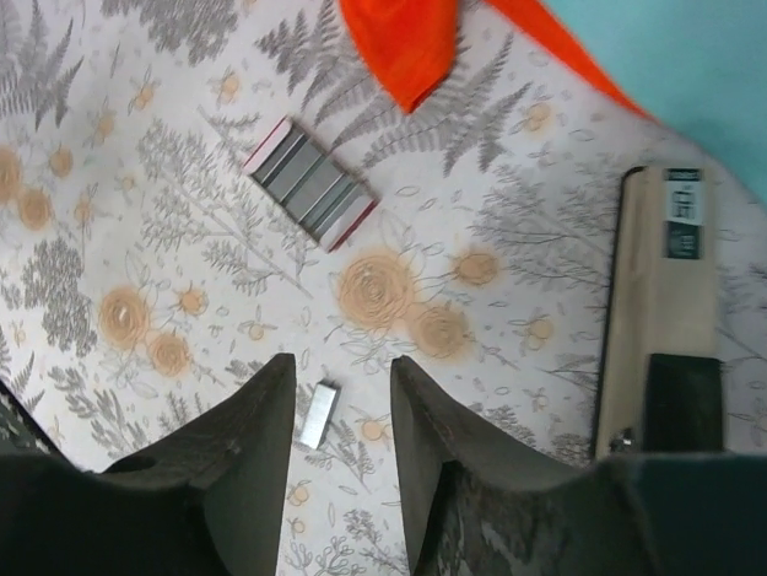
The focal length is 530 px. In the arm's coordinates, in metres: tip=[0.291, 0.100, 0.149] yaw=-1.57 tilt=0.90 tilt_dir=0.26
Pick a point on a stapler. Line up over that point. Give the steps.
Stapler: at (659, 383)
Going straight down, the gripper lands at: (427, 331)
Offset right in the picture ≈ 0.099 m
Offset up in the picture ≈ -0.014 m
Picture right, in the arm's axes = (cos(yaw), sin(yaw)) = (cos(-1.57), sin(-1.57)) = (0.001, -1.000)
Picture up, in the arm's axes = (-sin(yaw), cos(yaw)) = (1.000, 0.001)
Move = offset right * picture right + offset up * picture up = 0.099 * (0.001, -1.000) + (-0.014) * (1.000, 0.001) = (-0.014, -0.099) m
Goal = tip + move = (0.291, 0.100) + (-0.014, -0.099) = (0.277, 0.001) m
Distance to move = sqrt((-0.014)^2 + (-0.099)^2) = 0.100 m
Already lined up (within 0.02 m)? 0.100 >= 0.02, so no
